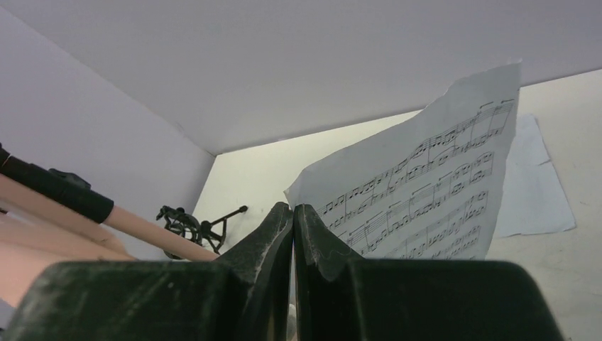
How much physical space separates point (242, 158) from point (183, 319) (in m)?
0.97

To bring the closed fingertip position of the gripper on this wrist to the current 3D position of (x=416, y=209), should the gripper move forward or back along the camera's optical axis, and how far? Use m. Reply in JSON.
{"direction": "forward", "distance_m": 0.033}

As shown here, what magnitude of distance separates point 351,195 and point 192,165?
96.8cm

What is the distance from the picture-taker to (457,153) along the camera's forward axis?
7.11 inches

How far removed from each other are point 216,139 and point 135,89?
0.27 m

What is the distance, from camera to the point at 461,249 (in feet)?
0.72

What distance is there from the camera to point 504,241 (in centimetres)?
45.0

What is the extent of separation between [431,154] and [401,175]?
0.02m

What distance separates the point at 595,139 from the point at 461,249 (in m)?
0.41

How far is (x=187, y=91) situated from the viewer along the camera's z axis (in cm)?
82.5

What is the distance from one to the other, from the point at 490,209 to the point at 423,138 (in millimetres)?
94

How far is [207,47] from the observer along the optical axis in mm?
669

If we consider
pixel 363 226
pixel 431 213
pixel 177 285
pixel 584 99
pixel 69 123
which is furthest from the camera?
pixel 69 123

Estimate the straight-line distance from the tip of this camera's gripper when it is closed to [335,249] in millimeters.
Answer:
64

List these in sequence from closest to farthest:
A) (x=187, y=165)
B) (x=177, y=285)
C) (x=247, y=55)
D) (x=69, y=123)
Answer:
(x=177, y=285), (x=247, y=55), (x=69, y=123), (x=187, y=165)

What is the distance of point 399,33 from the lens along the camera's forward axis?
0.53 m

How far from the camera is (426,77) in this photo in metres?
0.60

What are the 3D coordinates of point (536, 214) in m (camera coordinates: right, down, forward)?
(0.345, 0.064, 0.443)

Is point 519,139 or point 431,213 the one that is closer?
point 431,213

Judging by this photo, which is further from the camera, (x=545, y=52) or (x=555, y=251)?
(x=545, y=52)

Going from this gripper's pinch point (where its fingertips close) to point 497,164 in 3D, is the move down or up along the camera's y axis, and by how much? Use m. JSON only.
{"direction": "up", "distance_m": 0.022}

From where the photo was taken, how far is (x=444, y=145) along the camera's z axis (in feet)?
0.57

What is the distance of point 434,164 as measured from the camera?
0.577 feet

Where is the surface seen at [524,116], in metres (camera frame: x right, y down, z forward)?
(0.390, -0.093, 0.527)

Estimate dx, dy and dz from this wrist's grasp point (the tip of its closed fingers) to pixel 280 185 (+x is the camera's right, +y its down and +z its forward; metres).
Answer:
(-0.046, 0.021, 0.660)

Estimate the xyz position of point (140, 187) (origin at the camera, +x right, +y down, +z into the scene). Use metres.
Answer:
(-0.462, 0.052, 0.893)
